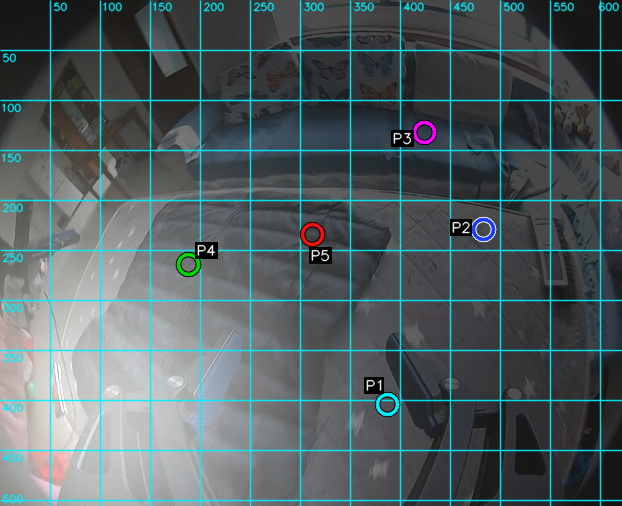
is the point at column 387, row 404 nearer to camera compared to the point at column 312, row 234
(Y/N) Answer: Y
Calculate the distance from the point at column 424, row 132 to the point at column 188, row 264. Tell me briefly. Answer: Estimated: 44.2 inches.
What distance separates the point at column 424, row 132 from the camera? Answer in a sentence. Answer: I'd estimate 36.0 inches.
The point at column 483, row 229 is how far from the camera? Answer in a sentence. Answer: That's 10.9 inches.
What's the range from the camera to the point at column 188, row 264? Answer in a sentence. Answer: That's 12.2 inches.
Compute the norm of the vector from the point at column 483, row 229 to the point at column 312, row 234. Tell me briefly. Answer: 9.8 inches or so.
